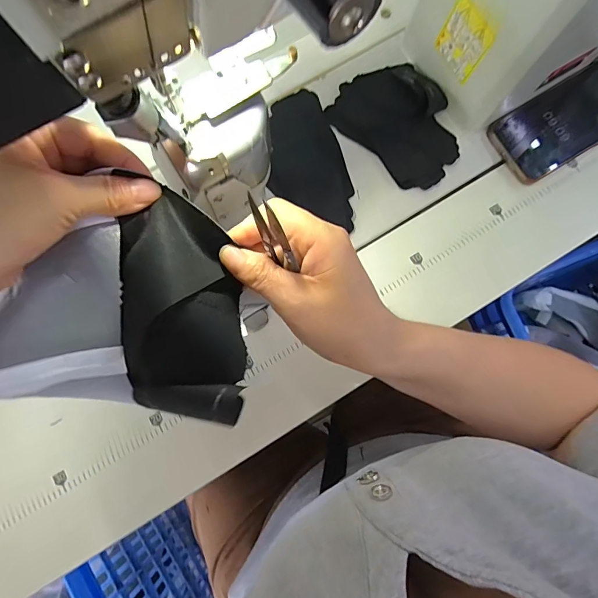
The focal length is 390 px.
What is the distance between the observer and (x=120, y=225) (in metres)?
0.222

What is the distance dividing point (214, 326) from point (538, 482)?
194 millimetres

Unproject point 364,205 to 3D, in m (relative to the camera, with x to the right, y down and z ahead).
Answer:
(0.067, -0.096, 0.404)

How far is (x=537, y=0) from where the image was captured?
0.276m

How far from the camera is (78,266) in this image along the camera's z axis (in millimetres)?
217

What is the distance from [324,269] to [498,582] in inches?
6.25

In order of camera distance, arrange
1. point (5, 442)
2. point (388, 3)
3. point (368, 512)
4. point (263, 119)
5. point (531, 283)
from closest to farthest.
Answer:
point (368, 512), point (263, 119), point (5, 442), point (388, 3), point (531, 283)

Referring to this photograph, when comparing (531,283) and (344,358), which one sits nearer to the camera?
(344,358)

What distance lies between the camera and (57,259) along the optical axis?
215 millimetres

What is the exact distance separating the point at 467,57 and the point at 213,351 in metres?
0.343

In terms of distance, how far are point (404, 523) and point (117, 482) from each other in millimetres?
298

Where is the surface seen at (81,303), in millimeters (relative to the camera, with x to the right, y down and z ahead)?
(-122, 3, 220)

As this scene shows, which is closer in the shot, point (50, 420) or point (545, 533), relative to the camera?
point (545, 533)

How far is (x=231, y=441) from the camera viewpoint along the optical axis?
386 mm

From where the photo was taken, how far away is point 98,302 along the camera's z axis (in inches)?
8.74

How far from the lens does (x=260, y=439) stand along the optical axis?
0.384 m

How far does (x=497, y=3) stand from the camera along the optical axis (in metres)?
0.301

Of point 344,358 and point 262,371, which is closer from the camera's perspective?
point 344,358

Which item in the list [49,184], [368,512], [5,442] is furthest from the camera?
[5,442]

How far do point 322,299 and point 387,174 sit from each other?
0.779 feet

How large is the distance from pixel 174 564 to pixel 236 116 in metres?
0.791

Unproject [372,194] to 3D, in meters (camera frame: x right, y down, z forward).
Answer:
(0.075, -0.108, 0.404)

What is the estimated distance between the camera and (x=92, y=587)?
49.1 centimetres
